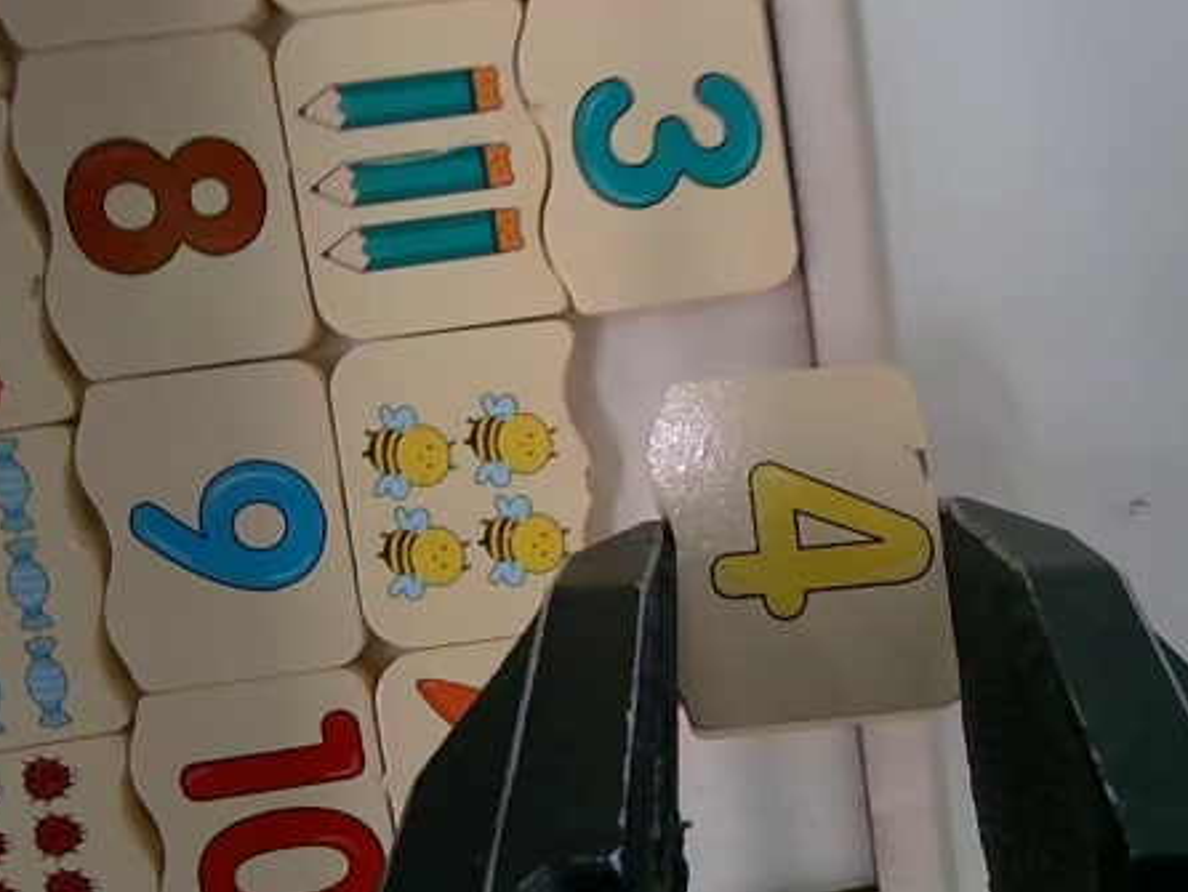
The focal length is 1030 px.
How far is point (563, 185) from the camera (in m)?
0.117
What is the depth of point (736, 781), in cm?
13.1
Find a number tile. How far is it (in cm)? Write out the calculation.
Position in the image: (795, 488)
Opposite edges: (780, 375), (823, 721)
Size in the image = sqrt((823 - 780)**2 + (721 - 375)**2) = 349 px
Real size ~ 3.4 cm
Distance = focal length * real size / size in the image = 1030 * 3.4 / 349 = 10.0 cm
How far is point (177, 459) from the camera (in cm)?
11.7
